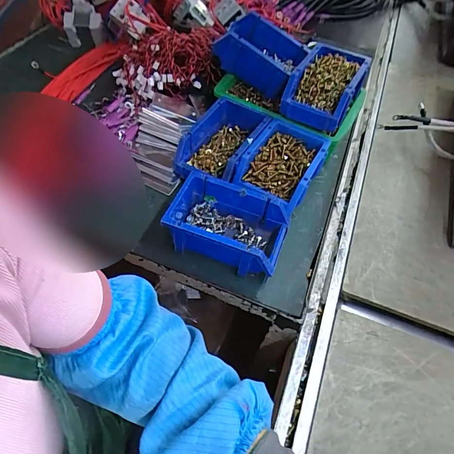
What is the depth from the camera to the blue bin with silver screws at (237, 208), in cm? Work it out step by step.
Edge pixels: (170, 204), (281, 246)
Real span parallel to the image plane ≈ 17.4 cm
Span in the image = sqrt((281 - 170)^2 + (246 - 204)^2) = 119 px
Focal length ≈ 340 px
Depth = focal length * real span / span in the image = 340 * 17.4 / 119 = 49.7 cm
